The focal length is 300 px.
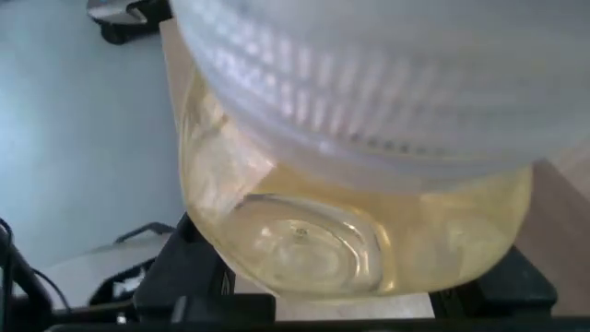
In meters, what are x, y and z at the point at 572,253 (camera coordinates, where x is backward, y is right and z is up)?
(-0.343, 0.320, -0.102)

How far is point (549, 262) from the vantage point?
0.34m

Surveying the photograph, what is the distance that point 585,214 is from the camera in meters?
0.37

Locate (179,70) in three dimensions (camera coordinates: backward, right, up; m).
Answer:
(-0.545, -0.207, 0.170)

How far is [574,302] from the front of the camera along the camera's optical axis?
0.31m

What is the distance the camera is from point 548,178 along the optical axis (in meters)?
0.40

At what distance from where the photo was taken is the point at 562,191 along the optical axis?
38.5cm

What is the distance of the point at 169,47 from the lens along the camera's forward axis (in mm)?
594

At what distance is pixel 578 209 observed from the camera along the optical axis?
371 millimetres

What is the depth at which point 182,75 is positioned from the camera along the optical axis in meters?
0.54

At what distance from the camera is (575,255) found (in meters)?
0.34
